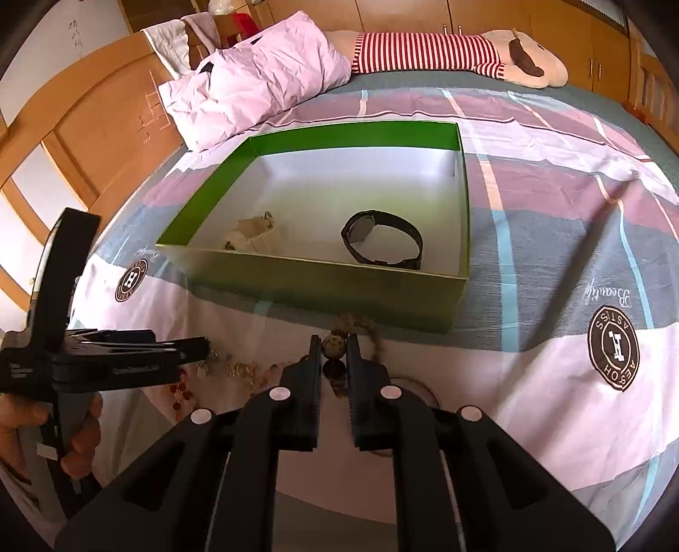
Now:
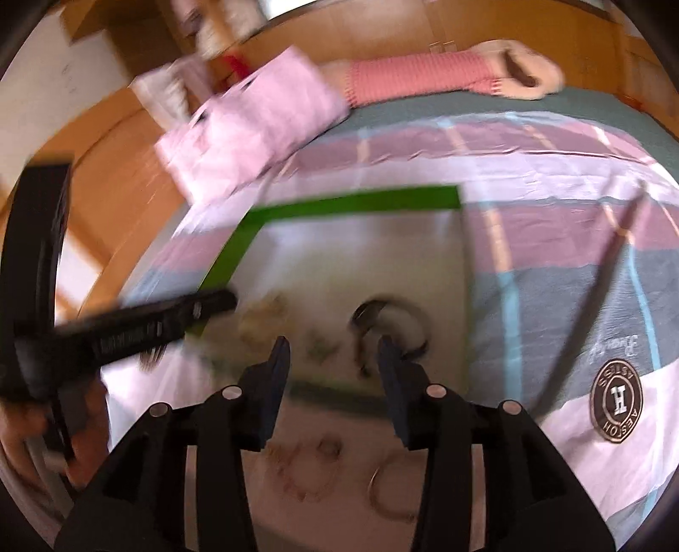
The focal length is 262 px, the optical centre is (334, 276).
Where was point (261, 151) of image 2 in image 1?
[262, 101]
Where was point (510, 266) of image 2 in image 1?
[502, 206]
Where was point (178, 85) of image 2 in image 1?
[187, 37]
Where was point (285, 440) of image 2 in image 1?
[262, 358]
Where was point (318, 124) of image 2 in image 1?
[320, 82]
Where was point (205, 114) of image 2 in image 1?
[211, 62]
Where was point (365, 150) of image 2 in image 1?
[366, 106]
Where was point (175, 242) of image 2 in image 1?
[168, 180]
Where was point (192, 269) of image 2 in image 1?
[181, 203]
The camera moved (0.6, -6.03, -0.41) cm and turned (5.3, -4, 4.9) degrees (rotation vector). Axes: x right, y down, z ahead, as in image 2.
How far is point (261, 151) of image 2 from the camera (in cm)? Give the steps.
Match in image 1: (262, 101)
Lens distortion: too large to triangulate
Depth: about 58.4 cm
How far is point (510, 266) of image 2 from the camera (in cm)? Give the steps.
Match in image 1: (502, 206)
Lens distortion: too large to triangulate
Depth: about 23.3 cm
